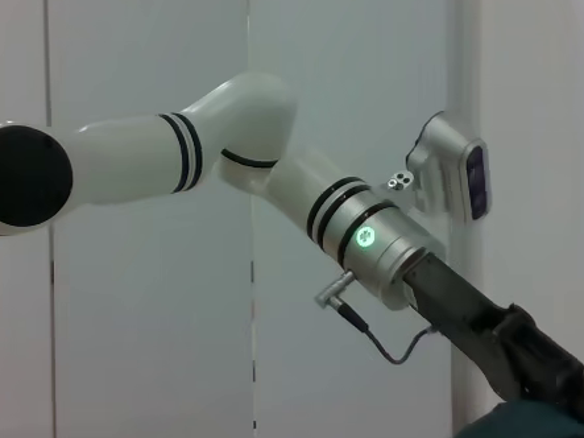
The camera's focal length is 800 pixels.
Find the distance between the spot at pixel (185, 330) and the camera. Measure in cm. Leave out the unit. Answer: 151.4
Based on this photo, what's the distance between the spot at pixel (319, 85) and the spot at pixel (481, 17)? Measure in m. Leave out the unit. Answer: 0.322
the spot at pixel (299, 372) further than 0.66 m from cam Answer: yes
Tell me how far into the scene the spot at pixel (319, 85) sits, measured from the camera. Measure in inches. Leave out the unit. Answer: 60.8
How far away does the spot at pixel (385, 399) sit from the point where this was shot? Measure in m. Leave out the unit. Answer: 1.512
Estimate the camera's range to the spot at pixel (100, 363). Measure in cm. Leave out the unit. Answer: 149.3
